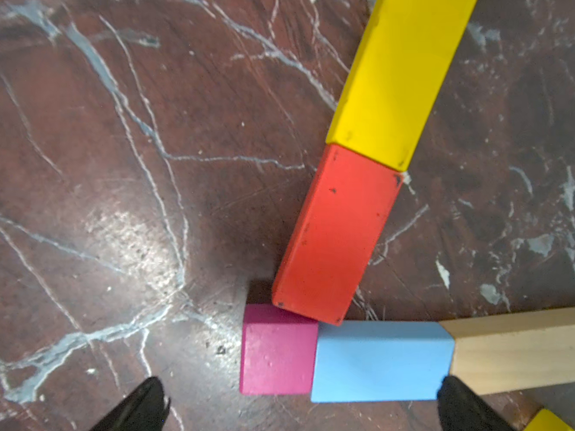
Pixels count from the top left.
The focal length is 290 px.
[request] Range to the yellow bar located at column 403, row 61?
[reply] Its depth is about 9.8 cm.
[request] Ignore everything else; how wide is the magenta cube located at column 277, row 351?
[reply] Somewhere near 2.9 cm.
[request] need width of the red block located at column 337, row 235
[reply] Something like 3.1 cm.
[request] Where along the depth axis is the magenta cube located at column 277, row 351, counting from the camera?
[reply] Close to 11.5 cm.
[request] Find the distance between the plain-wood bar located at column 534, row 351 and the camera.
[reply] 13.2 cm or so.
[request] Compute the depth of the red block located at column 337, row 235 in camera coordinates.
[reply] The depth is 10.8 cm.
